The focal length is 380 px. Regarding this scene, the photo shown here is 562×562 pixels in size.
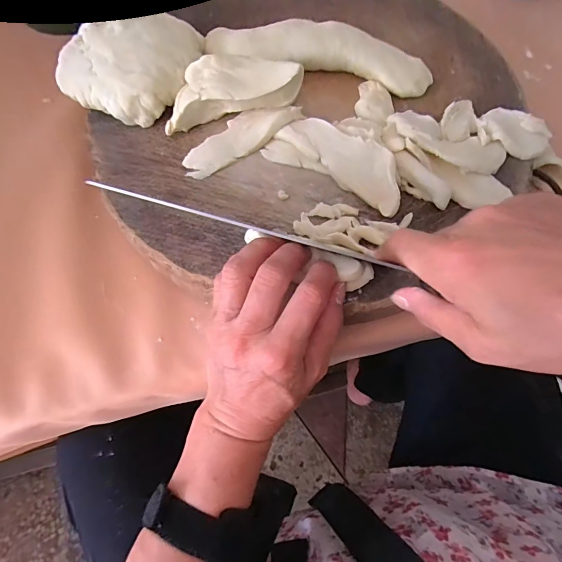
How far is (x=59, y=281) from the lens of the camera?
0.948ft

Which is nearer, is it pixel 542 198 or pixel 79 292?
pixel 542 198

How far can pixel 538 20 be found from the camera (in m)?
0.405

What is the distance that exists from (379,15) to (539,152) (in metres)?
0.193

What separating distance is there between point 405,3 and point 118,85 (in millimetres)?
276

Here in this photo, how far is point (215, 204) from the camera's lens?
0.901ft

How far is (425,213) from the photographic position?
27.7 cm

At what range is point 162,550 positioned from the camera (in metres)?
0.212

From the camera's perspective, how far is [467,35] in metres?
0.343

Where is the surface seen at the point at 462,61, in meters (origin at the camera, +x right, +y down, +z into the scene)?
(0.160, -0.194, 0.334)

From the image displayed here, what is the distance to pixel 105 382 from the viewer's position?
0.873ft

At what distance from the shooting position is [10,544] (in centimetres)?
82.0

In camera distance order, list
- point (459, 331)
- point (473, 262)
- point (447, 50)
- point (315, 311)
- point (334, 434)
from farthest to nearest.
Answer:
point (334, 434)
point (447, 50)
point (315, 311)
point (459, 331)
point (473, 262)

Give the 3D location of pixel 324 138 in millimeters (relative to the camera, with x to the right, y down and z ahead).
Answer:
(32, -105, 280)

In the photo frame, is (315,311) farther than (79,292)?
No

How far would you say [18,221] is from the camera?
30.7 cm

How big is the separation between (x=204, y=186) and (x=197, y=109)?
0.062 metres

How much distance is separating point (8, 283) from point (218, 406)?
0.190 meters

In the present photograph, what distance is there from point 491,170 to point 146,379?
0.298 m

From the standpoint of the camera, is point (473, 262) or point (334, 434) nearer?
point (473, 262)

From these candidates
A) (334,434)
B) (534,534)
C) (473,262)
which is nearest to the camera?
(473,262)

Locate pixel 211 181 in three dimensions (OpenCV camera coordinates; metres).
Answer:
(-0.052, -0.075, 0.283)

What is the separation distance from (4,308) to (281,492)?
0.248m
